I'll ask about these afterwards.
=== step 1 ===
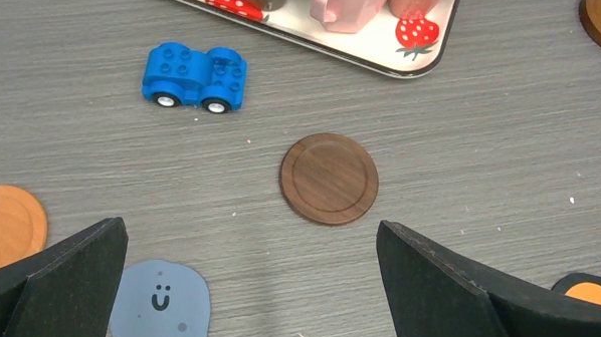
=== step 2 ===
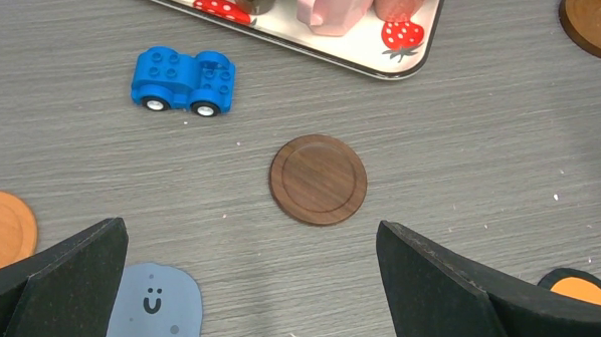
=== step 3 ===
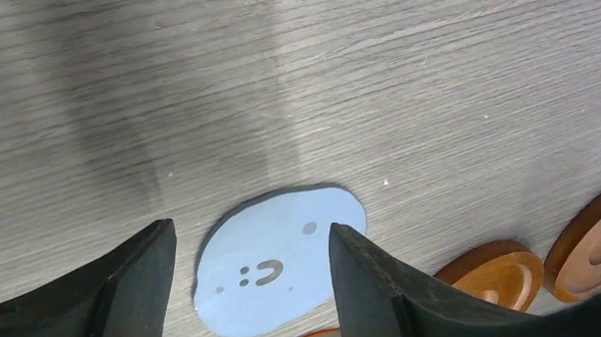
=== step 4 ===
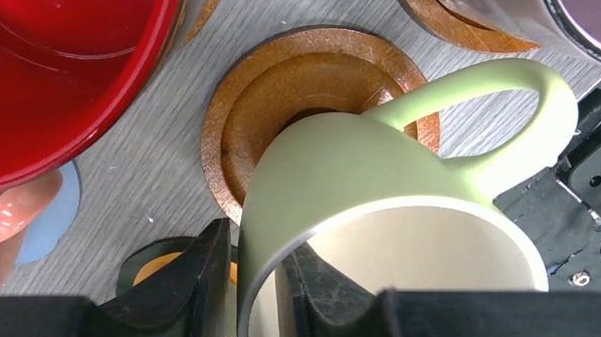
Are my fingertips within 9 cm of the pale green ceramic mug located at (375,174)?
yes

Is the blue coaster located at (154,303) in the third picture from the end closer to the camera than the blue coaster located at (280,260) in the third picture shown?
no

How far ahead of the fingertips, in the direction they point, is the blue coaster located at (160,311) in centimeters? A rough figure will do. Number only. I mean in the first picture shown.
6

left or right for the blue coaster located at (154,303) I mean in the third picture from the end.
left

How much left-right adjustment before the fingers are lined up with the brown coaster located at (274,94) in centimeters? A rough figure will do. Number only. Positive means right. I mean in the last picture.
+1

